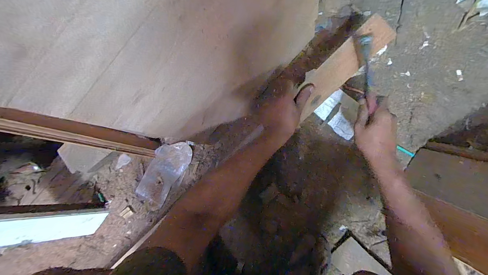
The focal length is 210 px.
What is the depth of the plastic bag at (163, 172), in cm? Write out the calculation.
Edge pixels: (186, 142), (147, 209)
Physical size: about 24.7 cm
Size in pixels = sqrt((186 - 147)^2 + (209 - 142)^2) = 78 px
Depth = focal length * physical size / size in pixels = 210 * 24.7 / 78 = 66.5 cm
